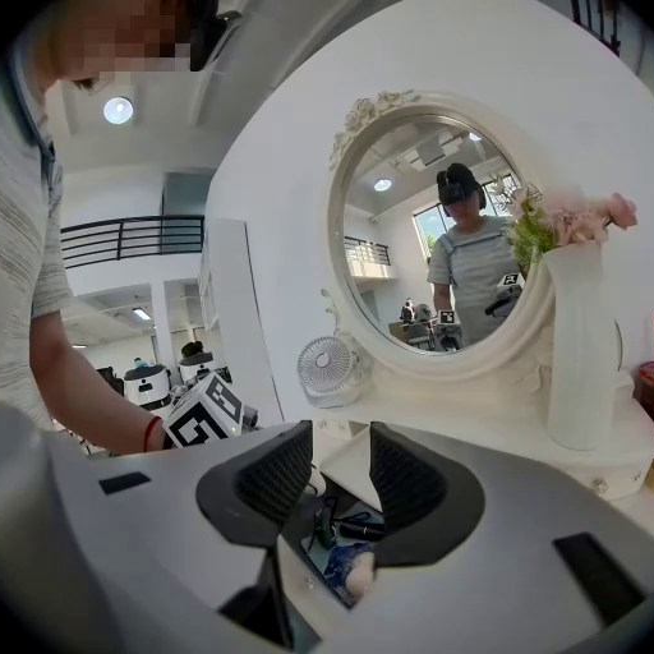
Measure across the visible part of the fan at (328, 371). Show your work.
True size ≈ 16.2 cm
Edges: (300, 381), (359, 362)
Size in pixels = √((359 - 300)² + (381 - 362)²) = 62 px
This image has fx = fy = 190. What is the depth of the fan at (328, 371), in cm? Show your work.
Depth = focal length × true size / size in pixels = 190 × 16.2 / 62 = 49.6 cm
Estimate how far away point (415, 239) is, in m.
0.403
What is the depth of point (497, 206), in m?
0.263
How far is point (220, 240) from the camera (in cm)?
106.3
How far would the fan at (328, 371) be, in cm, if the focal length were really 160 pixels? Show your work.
Depth = focal length × true size / size in pixels = 160 × 16.2 / 62 = 41.8 cm
